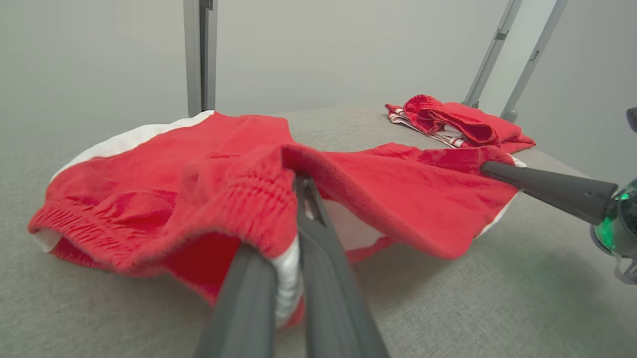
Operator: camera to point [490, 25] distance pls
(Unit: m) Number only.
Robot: 1.075
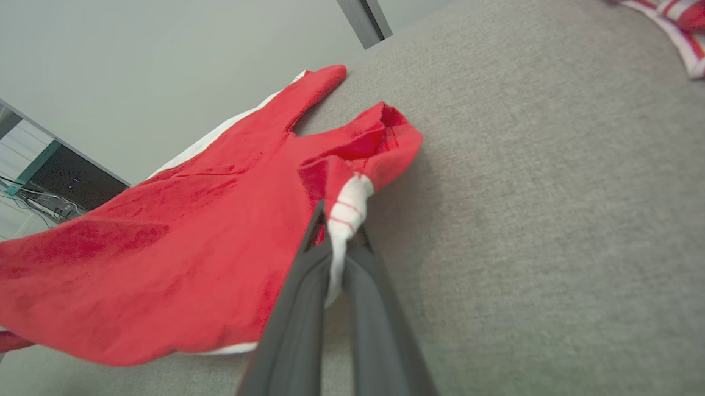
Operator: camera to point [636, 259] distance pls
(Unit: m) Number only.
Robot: 0.100
